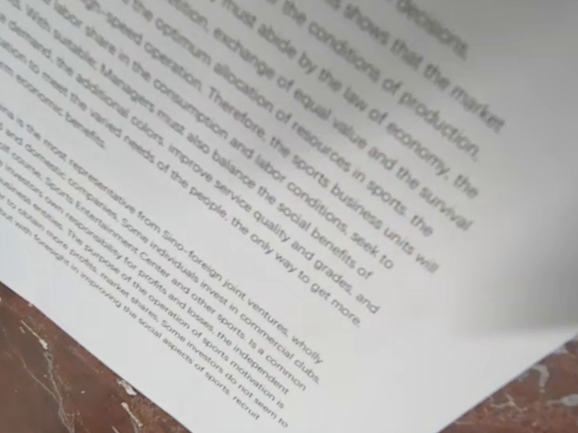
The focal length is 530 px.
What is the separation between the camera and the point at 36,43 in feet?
0.47

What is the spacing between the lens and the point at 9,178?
6.81 inches

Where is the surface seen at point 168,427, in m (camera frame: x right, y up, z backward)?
(-0.048, -0.078, -0.202)

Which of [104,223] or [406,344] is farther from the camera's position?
[104,223]

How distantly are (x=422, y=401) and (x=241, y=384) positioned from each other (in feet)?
0.20

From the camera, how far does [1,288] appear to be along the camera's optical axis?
206 mm

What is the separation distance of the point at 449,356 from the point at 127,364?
118mm

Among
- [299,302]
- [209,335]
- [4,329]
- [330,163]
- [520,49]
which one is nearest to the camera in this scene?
[520,49]

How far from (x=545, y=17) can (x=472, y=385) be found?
3.16 inches

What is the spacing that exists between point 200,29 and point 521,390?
0.11 meters

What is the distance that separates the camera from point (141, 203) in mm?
153

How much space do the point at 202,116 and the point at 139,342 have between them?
0.09 m

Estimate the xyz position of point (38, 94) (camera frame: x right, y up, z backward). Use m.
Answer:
(-0.069, 0.031, -0.151)

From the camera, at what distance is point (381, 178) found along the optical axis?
119 millimetres

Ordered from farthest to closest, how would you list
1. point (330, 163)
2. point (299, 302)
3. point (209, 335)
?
point (209, 335) → point (299, 302) → point (330, 163)

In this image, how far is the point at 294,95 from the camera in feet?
0.39

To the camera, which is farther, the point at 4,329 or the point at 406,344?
the point at 4,329

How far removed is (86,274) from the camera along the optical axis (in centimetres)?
17.8

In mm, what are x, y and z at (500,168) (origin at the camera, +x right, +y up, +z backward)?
(42, 8, -107)

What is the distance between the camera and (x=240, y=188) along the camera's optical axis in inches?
5.36

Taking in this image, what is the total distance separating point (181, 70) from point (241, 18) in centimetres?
2.0

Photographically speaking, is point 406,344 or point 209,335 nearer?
point 406,344

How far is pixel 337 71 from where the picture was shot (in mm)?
113
